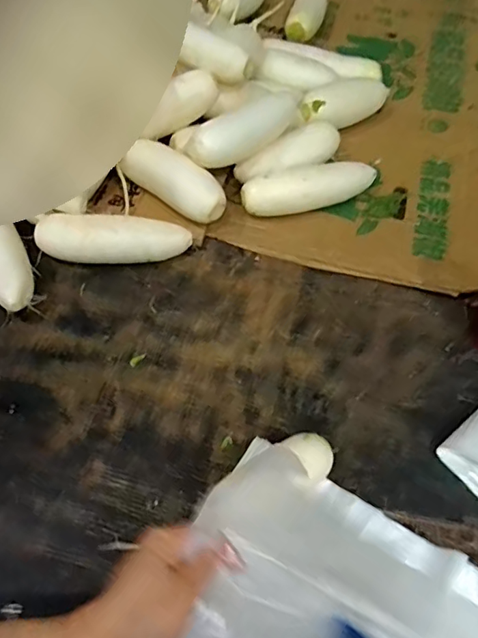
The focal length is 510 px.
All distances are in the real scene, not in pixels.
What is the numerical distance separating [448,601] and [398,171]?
0.612m

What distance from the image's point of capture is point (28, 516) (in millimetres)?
492

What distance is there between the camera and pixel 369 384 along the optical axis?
60.3 centimetres

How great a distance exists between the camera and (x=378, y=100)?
85.7 cm

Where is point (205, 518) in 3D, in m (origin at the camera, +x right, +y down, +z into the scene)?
(-0.026, 0.152, 0.378)

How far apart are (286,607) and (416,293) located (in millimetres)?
439

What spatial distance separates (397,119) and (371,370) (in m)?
0.501

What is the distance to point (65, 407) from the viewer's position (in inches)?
21.96

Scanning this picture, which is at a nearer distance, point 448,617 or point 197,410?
point 448,617

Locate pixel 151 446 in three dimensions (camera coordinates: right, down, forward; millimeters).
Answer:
(-94, 138, 539)

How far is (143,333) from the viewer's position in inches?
24.41

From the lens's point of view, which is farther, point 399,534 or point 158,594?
point 399,534

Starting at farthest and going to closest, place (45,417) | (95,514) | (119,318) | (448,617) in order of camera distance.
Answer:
1. (119,318)
2. (45,417)
3. (95,514)
4. (448,617)

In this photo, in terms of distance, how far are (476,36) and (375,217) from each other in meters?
0.562

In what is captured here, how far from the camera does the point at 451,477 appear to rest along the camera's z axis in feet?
1.797

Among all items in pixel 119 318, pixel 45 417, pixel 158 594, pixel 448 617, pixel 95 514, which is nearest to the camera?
pixel 158 594

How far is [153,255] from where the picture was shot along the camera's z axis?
669 millimetres

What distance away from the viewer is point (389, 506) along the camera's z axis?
20.72 inches

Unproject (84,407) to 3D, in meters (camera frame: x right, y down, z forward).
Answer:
(-0.173, 0.099, 0.559)

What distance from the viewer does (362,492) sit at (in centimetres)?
53.4

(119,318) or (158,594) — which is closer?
(158,594)

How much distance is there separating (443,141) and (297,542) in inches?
27.40

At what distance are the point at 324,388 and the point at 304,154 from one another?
1.169ft
